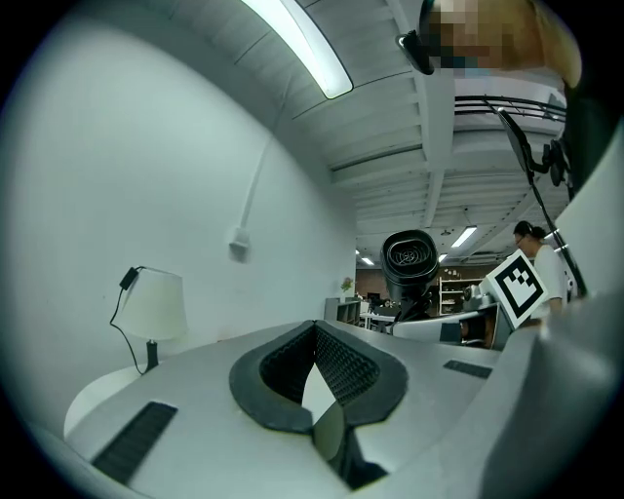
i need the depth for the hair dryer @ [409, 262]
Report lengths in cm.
14.3 centimeters.
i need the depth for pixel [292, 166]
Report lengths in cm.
114.3 centimeters.
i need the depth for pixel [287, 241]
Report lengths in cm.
103.7 centimeters.
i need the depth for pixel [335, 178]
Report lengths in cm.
178.6 centimeters.
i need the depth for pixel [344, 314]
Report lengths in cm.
159.8 centimeters.
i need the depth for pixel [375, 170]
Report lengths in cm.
150.2 centimeters.
